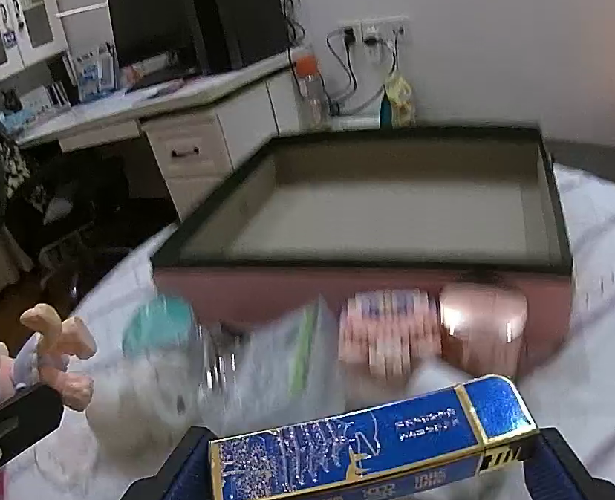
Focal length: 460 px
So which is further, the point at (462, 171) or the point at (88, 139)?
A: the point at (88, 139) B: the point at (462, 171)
A
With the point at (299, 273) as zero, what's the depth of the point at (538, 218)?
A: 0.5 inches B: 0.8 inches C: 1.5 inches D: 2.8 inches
D
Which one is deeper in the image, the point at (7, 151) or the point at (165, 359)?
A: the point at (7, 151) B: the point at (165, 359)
A
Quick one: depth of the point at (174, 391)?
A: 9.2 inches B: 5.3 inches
A
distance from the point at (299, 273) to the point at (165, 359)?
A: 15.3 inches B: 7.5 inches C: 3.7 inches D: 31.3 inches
C
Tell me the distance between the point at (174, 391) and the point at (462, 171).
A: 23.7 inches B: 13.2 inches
B
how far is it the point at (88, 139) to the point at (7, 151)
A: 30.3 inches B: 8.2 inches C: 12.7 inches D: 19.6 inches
D
